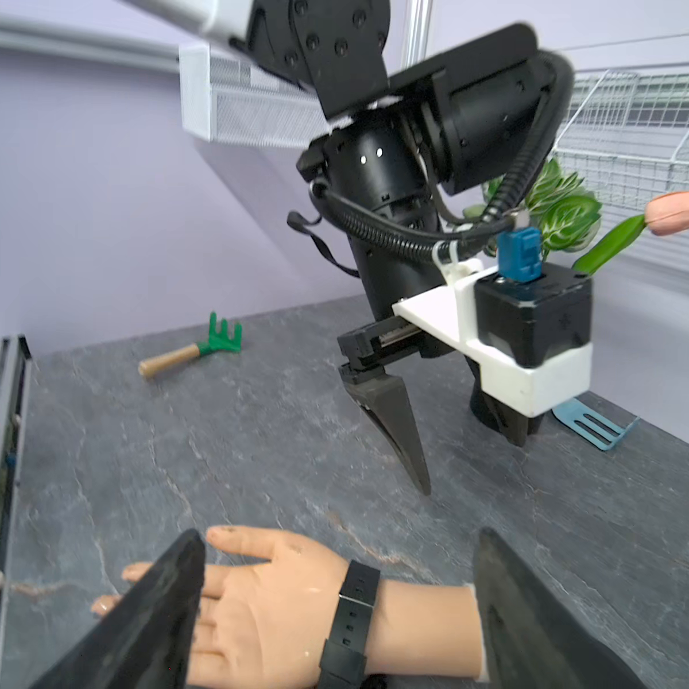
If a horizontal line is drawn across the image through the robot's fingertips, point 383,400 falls above it.
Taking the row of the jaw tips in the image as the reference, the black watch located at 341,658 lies below it.
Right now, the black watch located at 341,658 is 169 mm from the gripper tips.
